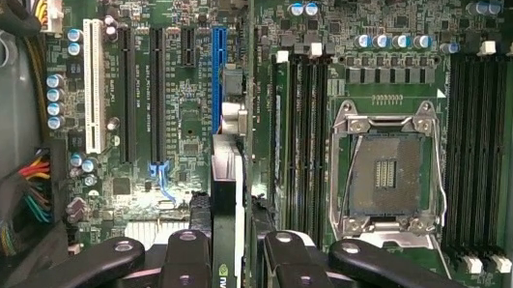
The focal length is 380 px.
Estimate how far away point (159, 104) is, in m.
0.256
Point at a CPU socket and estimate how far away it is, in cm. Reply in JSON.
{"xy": [385, 181], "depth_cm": 26.3}
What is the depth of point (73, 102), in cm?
25.4
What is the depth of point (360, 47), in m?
0.254
